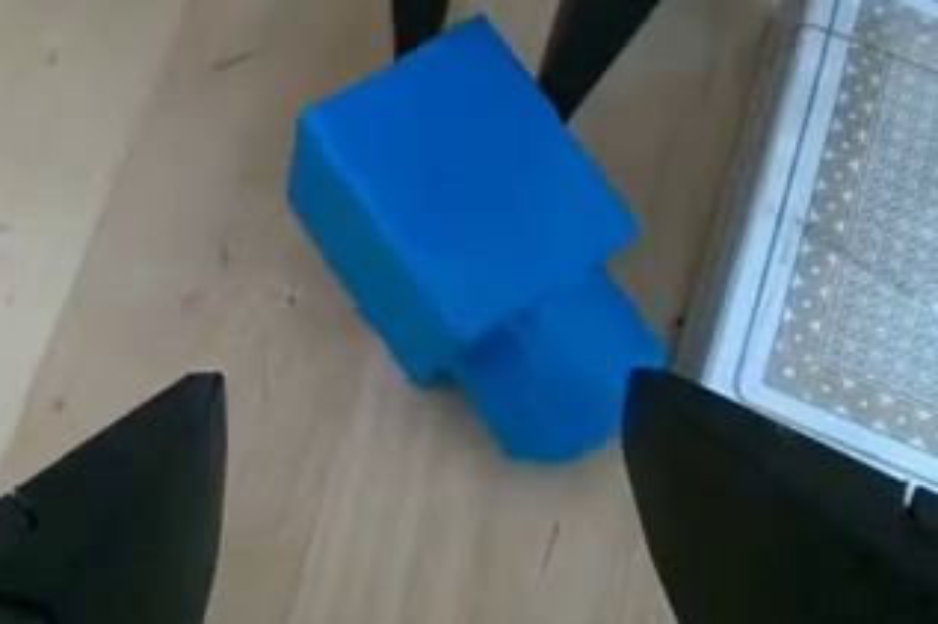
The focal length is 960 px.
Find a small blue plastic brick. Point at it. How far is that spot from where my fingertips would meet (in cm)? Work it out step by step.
Where the fingertips would meet: pixel (419, 402), depth ≈ 11.0 cm
Small blue plastic brick: pixel (463, 214), depth ≈ 12.5 cm
Ahead = object depth - fingertip depth = 12.5 - 11.0 = 1.5 cm
Right of the fingertips ≈ 0.7 cm
Down from the fingertips ≈ -2.2 cm
Straight-line distance = √(ahead² + right² + down²) = √(1.5² + 0.7² + (-2.2)²) = 2.8 cm
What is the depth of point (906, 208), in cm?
14.4
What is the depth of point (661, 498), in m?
0.096
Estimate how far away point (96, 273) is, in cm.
15.3
